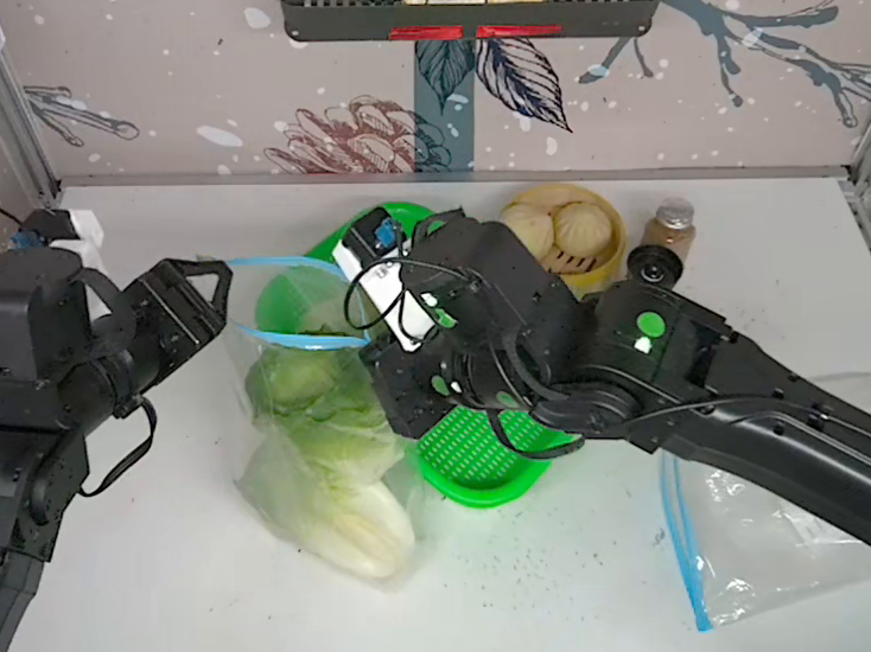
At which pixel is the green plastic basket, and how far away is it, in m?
(471, 456), 0.954 m
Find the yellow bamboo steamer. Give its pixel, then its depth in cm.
(582, 272), 109.7 cm
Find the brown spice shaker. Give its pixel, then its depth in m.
(672, 225), 1.042 m
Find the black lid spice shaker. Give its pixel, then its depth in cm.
(649, 264), 98.2 cm
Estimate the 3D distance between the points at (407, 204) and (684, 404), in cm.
67.7
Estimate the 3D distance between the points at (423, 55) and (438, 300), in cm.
72.9
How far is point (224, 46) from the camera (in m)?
1.13
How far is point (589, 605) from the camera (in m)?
0.86
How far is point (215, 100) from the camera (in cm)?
119.0
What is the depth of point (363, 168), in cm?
127.4
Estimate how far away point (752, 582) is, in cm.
84.2
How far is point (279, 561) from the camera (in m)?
0.89
